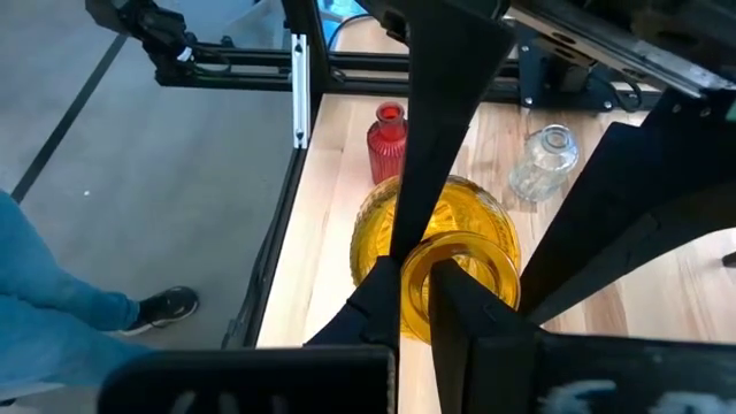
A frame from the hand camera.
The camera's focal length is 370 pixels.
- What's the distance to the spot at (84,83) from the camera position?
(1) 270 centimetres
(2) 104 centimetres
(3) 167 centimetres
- 3
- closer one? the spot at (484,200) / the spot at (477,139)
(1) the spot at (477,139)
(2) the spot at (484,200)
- 2
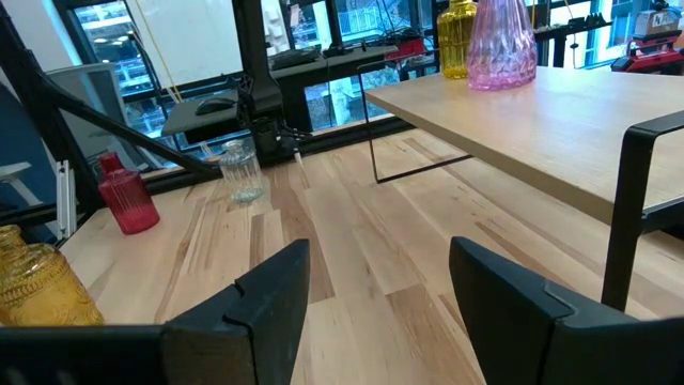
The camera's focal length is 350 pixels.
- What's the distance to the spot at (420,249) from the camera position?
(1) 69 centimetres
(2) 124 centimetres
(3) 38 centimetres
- 3
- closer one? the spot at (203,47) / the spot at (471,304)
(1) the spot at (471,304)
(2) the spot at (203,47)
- 1
